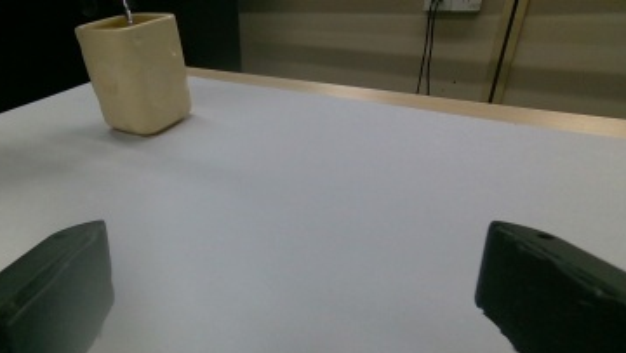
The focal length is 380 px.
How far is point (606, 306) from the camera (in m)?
0.060
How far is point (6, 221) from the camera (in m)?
0.296
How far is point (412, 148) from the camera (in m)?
0.326
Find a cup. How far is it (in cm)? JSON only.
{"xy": [133, 53], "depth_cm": 35.4}
